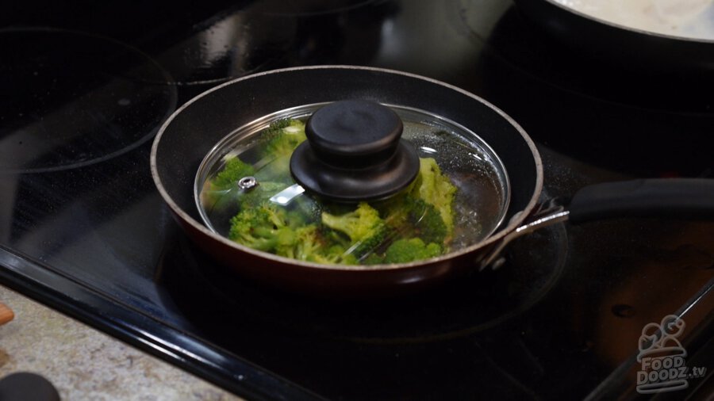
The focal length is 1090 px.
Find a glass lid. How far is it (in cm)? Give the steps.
Position in the image: (351, 222)
Endpoints: (194, 186), (508, 189)
Size in pixels = √((508 − 194)² + (189 − 186)²) = 314 px
Physical size ≈ 20.5 cm
Depth = focal length × physical size / size in pixels = 1090 × 20.5 / 314 = 71.2 cm
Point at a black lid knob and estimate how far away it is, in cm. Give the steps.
Position in the image: (354, 152)
Endpoints: (293, 152), (416, 152)
Size in pixels = 416 − 293 = 123 px
Physical size ≈ 7.7 cm
Depth = focal length × physical size / size in pixels = 1090 × 7.7 / 123 = 68.2 cm
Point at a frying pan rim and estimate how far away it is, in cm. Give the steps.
Position in the image: (349, 267)
Endpoints: (152, 169), (539, 188)
Size in pixels = √((539 − 152)² + (188 − 169)²) = 387 px
Physical size ≈ 23.7 cm
Depth = focal length × physical size / size in pixels = 1090 × 23.7 / 387 = 66.8 cm
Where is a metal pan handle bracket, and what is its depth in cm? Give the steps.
Position in the image: (528, 227)
Endpoints: (478, 267), (562, 205)
Size in pixels = √((562 − 478)² + (267 − 205)²) = 104 px
Physical size ≈ 6.4 cm
Depth = focal length × physical size / size in pixels = 1090 × 6.4 / 104 = 67.1 cm
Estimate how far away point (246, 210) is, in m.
0.709
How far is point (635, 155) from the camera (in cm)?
86.8
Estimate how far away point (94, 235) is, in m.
0.752
